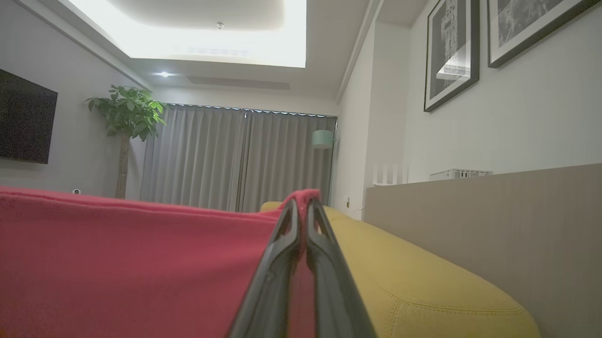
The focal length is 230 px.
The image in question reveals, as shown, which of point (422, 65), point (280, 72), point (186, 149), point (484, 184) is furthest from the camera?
point (186, 149)

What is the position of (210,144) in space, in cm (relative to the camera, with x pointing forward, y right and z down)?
(367.4, -144.0, -69.1)

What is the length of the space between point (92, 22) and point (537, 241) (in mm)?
3794

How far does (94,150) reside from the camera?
2748 millimetres

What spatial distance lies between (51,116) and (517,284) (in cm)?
343.2

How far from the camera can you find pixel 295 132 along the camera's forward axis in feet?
12.075

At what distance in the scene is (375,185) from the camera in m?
1.589

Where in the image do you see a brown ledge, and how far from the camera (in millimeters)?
(470,211), 603 millimeters

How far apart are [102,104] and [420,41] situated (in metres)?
3.389

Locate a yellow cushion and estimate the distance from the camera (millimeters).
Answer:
[423,282], 399 millimeters

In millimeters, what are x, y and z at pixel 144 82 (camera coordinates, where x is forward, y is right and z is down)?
(3474, -2407, -1608)

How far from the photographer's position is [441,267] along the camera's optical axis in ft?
1.537

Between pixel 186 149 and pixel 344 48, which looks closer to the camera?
pixel 344 48

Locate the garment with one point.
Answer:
(131,262)

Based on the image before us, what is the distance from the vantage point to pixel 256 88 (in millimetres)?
3586

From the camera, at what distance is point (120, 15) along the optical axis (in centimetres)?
233.9

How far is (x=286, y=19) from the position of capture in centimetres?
223.3

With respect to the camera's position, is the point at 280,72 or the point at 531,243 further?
the point at 280,72

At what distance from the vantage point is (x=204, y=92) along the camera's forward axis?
3700 mm

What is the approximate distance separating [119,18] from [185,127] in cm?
157.7
